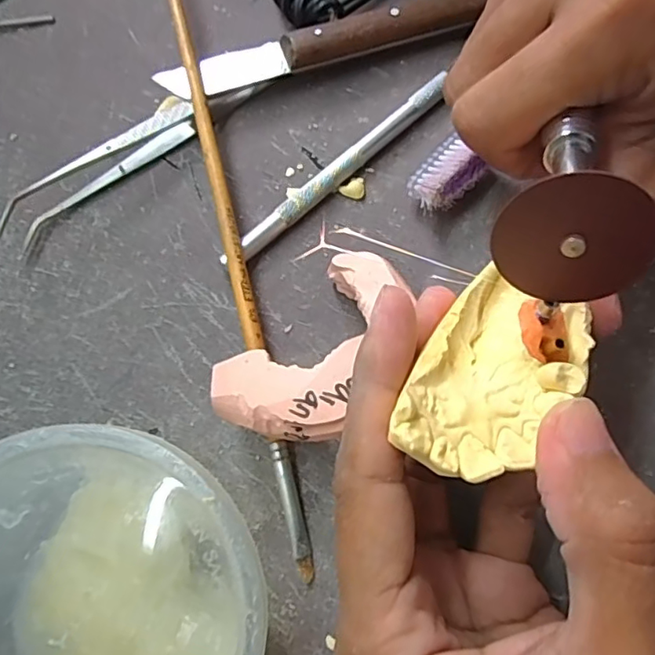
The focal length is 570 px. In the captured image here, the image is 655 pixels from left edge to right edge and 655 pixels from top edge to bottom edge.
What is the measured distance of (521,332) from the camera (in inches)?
5.38

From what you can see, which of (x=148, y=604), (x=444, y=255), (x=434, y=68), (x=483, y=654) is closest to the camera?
(x=483, y=654)

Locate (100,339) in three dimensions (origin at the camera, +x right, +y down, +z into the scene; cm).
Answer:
(-8.3, 0.5, 21.7)

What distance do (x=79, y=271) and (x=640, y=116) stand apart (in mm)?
196

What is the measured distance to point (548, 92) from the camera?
0.140 metres

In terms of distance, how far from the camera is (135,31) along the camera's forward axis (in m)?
0.261

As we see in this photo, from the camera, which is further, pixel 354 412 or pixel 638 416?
pixel 638 416

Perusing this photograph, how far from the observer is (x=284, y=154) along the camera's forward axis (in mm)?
233

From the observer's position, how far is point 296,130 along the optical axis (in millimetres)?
236

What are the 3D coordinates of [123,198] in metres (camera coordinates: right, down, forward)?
(-0.080, -0.050, 0.234)

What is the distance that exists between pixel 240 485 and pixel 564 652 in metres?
0.116

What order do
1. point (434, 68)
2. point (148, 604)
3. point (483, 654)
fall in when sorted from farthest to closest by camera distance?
point (434, 68)
point (148, 604)
point (483, 654)

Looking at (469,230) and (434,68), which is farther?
(434,68)

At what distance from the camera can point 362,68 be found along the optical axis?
24.1 centimetres

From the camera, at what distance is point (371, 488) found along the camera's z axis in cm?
12.3

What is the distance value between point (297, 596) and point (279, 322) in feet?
0.306

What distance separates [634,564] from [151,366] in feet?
0.546

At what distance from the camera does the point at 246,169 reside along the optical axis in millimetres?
233

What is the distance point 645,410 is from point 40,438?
0.189 meters

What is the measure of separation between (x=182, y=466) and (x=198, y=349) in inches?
2.51

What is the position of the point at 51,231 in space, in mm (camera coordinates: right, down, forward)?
(-107, -37, 233)

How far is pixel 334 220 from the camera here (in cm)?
22.2

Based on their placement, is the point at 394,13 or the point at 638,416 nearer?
the point at 638,416
